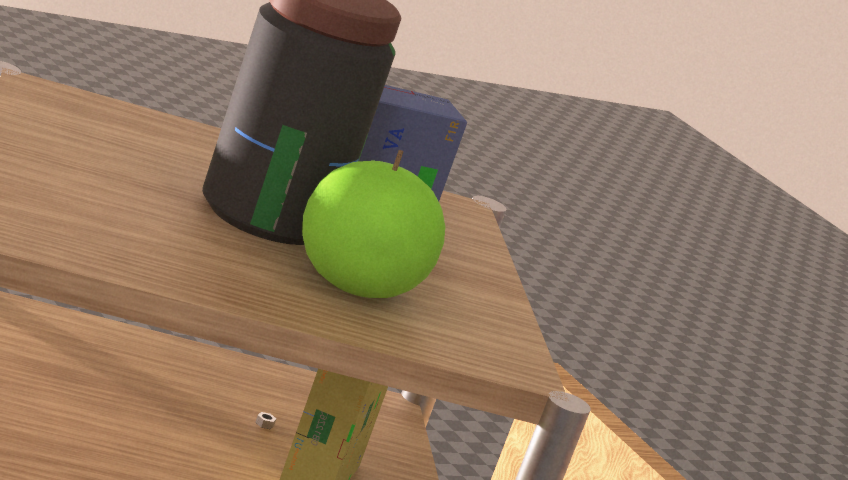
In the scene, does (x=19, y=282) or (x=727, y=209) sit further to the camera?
(x=727, y=209)

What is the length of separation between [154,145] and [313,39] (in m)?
0.155

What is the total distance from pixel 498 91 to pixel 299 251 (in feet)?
19.092

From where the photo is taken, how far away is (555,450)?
1002 mm

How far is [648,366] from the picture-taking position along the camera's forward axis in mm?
4975

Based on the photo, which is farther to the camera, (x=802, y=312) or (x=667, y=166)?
(x=667, y=166)

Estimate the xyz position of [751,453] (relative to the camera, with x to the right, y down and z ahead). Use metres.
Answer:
(0.725, 0.472, 4.683)

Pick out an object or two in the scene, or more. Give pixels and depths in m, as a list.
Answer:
- jar (298, 109): 1.042 m

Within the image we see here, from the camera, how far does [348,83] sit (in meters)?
1.042

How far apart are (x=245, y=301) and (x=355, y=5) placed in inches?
6.48

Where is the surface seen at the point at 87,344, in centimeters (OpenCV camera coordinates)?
(-19.2, 6.0, 120.7)

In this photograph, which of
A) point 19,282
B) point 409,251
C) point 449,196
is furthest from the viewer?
point 449,196

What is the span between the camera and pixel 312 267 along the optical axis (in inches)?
41.62

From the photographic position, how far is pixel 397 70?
6689 millimetres

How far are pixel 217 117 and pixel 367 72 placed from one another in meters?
4.628

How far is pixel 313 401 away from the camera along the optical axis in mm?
1088

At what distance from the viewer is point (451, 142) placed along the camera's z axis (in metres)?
1.163

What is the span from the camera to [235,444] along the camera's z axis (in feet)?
3.779
